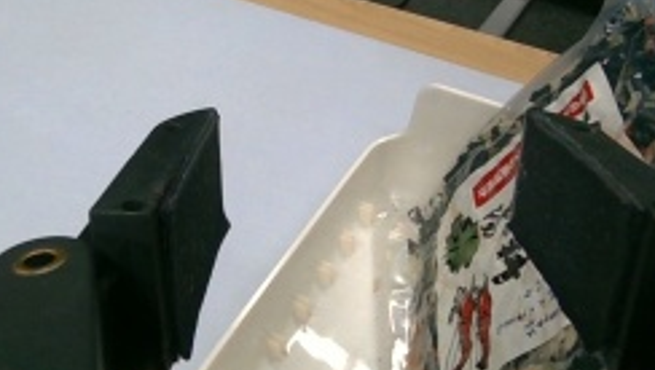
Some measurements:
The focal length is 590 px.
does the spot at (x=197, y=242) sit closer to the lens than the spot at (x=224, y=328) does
Yes.
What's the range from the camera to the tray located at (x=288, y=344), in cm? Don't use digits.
Thirty-one centimetres.
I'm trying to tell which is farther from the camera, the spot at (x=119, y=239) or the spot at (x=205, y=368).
The spot at (x=205, y=368).
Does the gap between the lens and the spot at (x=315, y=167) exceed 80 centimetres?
No.
